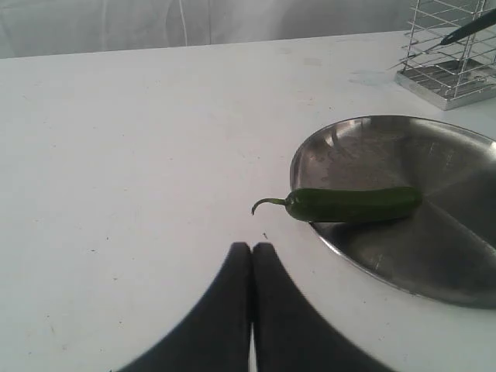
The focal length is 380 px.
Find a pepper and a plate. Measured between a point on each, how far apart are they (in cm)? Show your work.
Pepper: at (353, 204), depth ≈ 32.2 cm
Plate: at (434, 247), depth ≈ 31.8 cm
Difference in the image plane ≈ 7.4 cm
Depth difference = 32.2 - 31.8 = 0.4 cm
Total distance = √(difference in the image plane² + depth difference²) = √(7.4² + 0.4²) = 7.4 cm
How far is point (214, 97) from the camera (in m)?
0.548
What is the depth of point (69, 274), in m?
0.297
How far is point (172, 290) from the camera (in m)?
0.286
